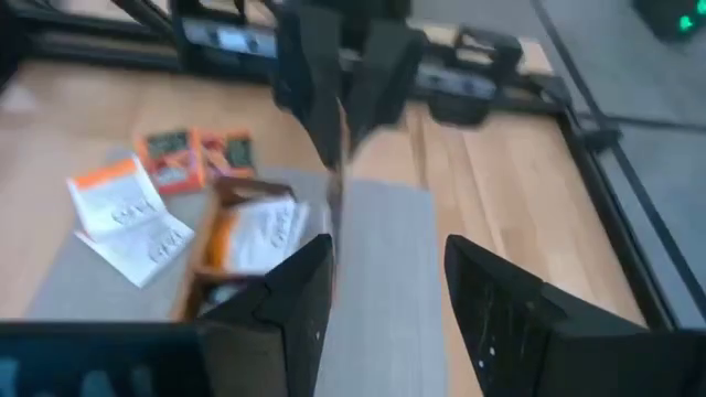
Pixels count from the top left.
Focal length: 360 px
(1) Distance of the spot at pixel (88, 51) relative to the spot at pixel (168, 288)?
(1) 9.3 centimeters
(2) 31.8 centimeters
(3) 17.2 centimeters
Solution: 2
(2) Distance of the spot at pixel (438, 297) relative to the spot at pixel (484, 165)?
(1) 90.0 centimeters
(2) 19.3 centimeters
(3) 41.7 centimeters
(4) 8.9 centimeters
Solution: 2
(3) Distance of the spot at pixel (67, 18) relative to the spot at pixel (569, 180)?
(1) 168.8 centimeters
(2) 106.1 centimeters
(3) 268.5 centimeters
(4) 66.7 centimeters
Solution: 4
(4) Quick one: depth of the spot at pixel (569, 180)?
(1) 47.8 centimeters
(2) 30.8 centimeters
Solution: 1
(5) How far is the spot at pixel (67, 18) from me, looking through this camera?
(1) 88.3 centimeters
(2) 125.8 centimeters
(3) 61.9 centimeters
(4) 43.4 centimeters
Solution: 4
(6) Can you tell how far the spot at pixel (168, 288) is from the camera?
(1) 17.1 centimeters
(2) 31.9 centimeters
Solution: 2
